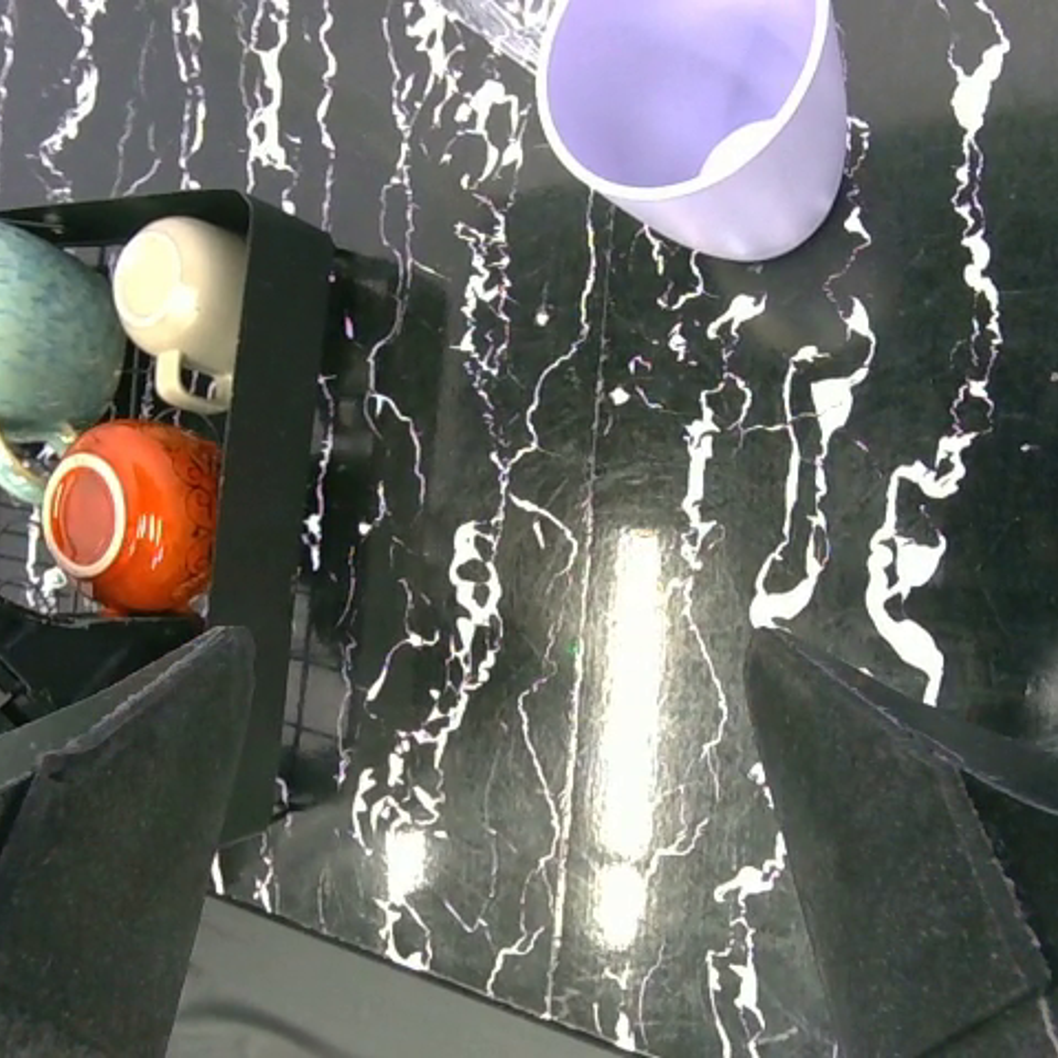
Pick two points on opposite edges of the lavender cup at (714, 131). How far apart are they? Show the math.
True span ≈ 8.7 cm
Opposite edges: (545, 131), (845, 131)
Apparent span = 845 - 545 = 300 px
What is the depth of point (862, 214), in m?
0.298
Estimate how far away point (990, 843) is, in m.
0.074
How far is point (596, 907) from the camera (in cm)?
34.5
